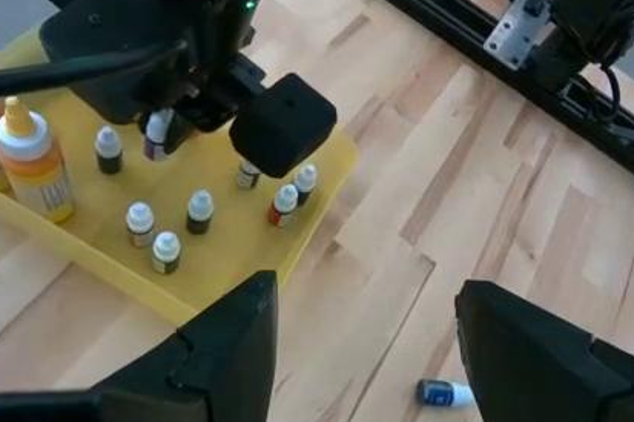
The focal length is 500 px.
Seen from the camera, does reaching the small bottle at (28, 149) from its right put the hand between the white cap at (203, 203) and the small bottle at (28, 149)? -> yes
If you pull the white cap at (203, 203) toward the centre of the photo, on which side of it are you, right or left? -> right
